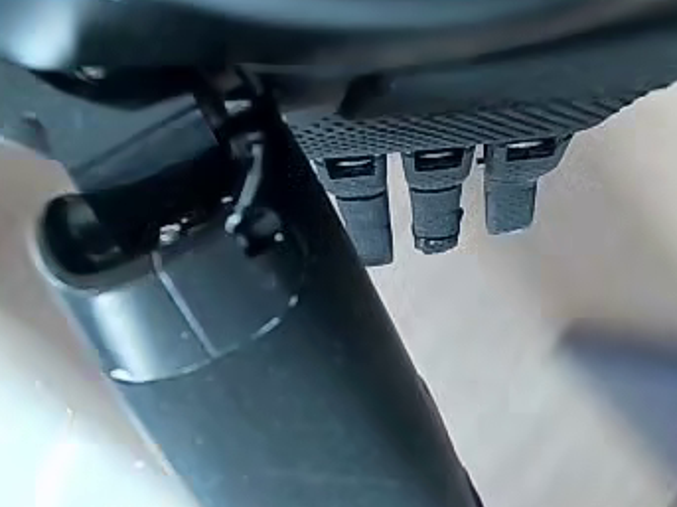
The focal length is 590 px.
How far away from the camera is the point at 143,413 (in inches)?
2.50

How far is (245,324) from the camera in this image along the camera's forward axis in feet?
0.20

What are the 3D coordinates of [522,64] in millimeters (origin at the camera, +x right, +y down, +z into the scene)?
(18, -18, 59)

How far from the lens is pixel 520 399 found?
24.98 inches

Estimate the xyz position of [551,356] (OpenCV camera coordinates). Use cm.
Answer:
(23.6, 11.4, 64.8)

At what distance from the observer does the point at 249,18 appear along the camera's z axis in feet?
0.17

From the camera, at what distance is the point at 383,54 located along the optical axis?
5.6 centimetres

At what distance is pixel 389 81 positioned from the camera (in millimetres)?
62

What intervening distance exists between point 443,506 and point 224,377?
33 mm

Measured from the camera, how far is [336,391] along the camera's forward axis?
2.50 inches

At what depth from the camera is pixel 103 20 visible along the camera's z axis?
0.05 m

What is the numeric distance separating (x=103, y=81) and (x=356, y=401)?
4.1 centimetres

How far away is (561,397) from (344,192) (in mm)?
605

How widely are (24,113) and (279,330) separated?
1.27 inches

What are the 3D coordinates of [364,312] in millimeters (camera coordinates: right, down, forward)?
(3, 7, 67)

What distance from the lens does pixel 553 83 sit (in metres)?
0.06

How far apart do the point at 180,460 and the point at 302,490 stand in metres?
0.01

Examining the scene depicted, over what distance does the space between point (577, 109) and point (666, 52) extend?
0.01 m
